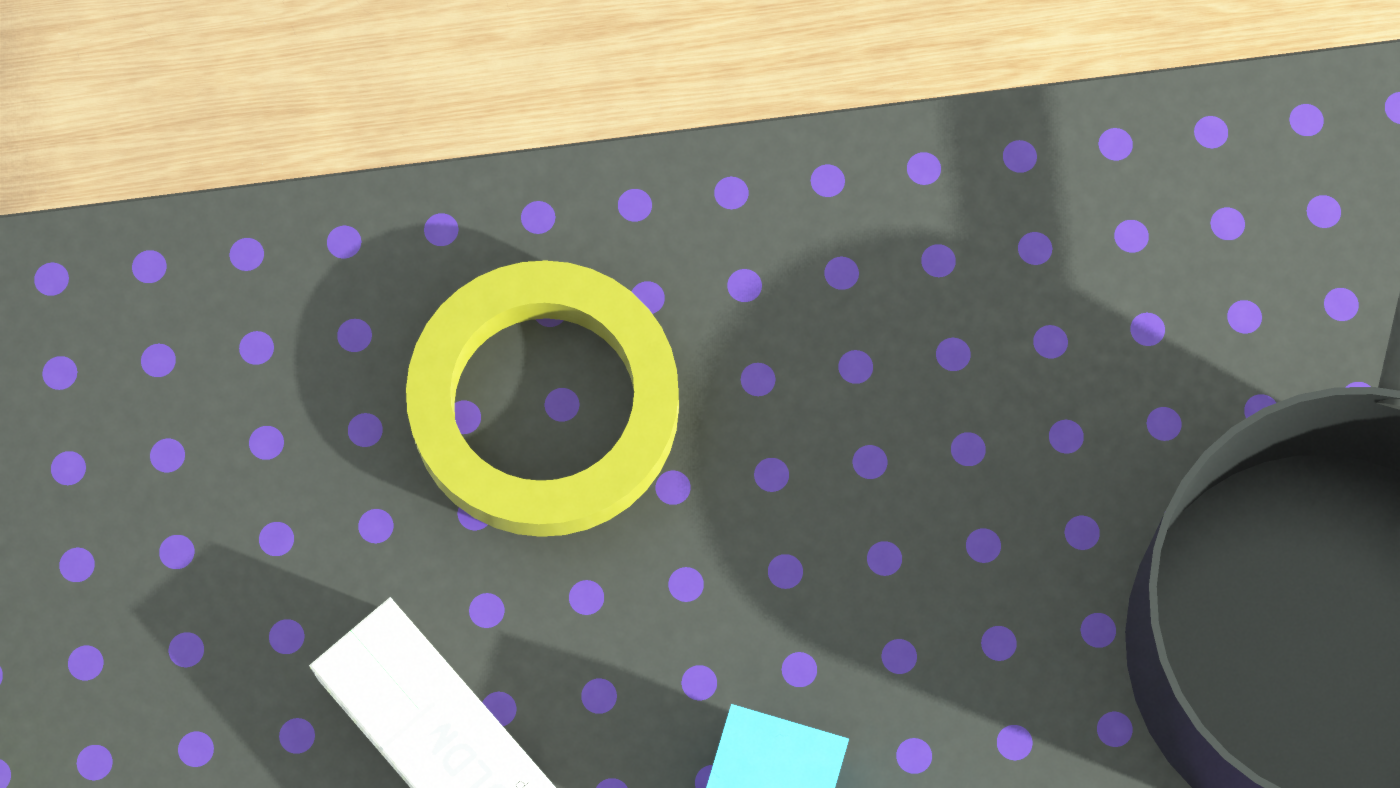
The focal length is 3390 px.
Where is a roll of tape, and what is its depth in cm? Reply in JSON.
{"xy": [504, 309], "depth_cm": 140.9}
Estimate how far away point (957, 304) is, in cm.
143.5
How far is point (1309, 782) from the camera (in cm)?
138.0
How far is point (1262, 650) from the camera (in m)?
1.394
